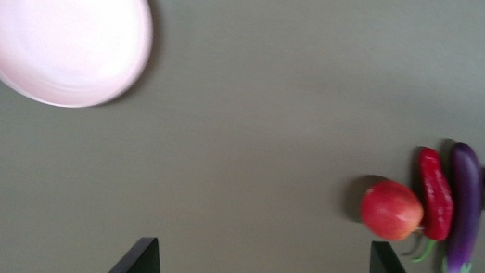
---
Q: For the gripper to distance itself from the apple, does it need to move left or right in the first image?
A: left
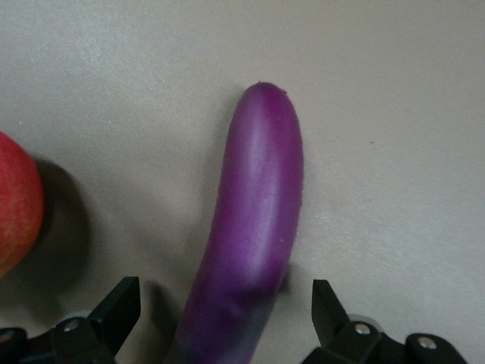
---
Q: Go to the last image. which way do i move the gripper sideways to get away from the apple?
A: right
